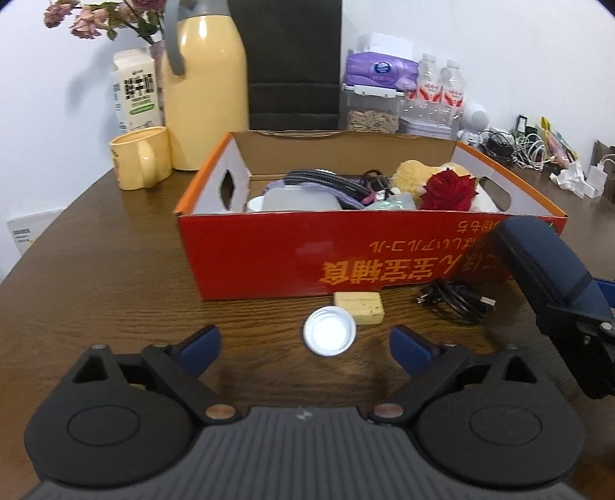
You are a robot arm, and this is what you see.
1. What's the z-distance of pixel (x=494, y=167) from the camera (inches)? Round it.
11 in
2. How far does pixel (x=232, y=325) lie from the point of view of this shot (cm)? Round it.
18 cm
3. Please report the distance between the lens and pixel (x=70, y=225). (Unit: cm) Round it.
29 cm
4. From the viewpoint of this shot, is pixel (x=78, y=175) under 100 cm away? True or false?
true
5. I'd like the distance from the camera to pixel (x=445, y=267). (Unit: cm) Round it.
20 cm
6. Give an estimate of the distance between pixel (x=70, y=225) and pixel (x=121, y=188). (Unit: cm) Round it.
11 cm
